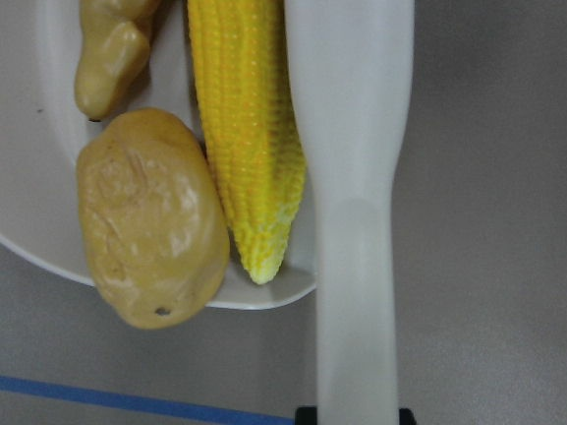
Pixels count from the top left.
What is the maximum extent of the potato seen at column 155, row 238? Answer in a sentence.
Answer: That's around 3.4 inches.
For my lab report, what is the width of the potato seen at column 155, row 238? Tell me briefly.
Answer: Best guess: 2.0 inches.
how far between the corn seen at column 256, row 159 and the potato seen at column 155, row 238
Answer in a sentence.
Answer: I'd say 1.9 inches.
